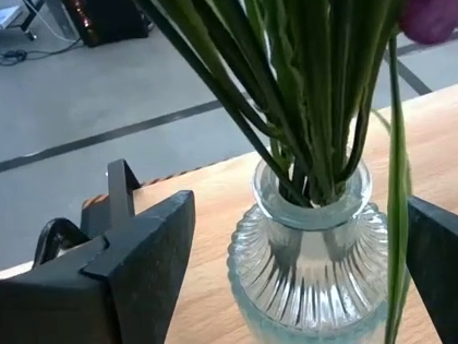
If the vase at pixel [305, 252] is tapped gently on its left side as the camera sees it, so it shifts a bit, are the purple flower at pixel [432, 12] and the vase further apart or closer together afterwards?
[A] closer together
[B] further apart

[A] closer together

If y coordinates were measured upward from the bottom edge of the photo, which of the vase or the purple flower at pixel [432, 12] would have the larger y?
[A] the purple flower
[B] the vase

[A] the purple flower

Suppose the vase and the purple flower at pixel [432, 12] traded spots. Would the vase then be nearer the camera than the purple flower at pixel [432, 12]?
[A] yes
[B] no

[A] yes

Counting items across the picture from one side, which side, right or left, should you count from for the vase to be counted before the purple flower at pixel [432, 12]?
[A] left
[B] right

[A] left

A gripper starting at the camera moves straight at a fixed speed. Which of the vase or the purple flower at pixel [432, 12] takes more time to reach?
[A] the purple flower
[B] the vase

[B] the vase

